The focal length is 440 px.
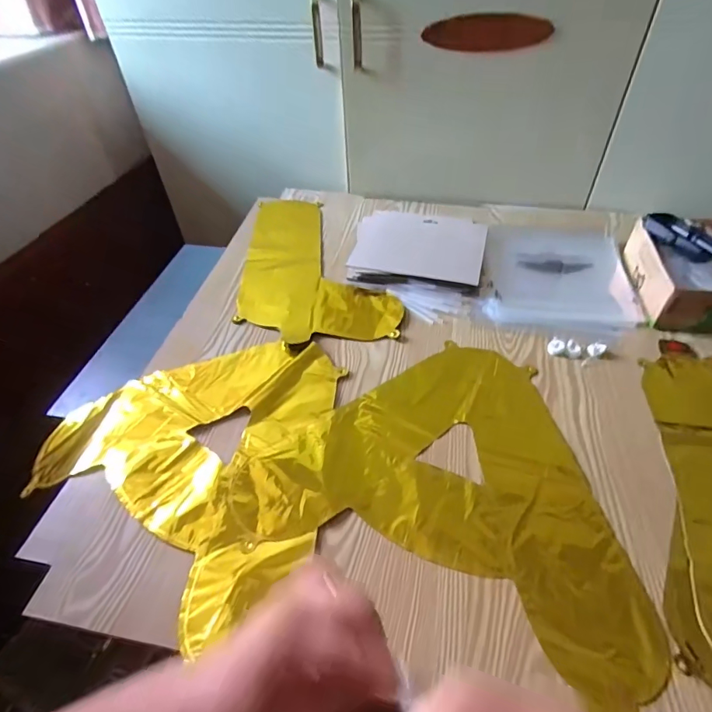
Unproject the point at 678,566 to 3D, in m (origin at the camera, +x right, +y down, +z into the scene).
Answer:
(0.290, 0.189, 0.397)

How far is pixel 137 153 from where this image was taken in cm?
119.1

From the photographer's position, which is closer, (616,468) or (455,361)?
(616,468)

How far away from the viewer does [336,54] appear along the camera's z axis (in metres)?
0.764

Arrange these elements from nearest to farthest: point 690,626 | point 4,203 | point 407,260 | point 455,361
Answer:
point 690,626 < point 455,361 < point 407,260 < point 4,203

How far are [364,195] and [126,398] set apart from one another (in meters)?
0.622

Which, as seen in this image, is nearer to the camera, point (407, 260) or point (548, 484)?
point (548, 484)

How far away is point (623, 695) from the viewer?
333 millimetres

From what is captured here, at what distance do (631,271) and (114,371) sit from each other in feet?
2.604

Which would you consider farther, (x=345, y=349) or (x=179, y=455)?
(x=345, y=349)

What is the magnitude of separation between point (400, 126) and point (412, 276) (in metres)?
0.344

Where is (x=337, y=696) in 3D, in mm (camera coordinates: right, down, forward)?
(-9, 172, 223)

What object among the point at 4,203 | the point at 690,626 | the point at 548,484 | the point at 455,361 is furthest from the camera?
the point at 4,203

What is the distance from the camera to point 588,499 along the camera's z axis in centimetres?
44.2

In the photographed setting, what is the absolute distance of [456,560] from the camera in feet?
1.335

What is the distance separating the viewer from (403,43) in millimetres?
742

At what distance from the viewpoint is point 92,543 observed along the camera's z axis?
0.434 metres

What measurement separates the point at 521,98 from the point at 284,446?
746mm

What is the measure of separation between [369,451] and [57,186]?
0.985 metres

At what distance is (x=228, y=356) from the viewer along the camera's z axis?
611 mm

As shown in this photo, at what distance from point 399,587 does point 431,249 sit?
1.685 ft

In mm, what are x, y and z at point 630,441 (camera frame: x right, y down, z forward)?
(301, 93, 483)

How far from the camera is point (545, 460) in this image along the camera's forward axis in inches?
18.63
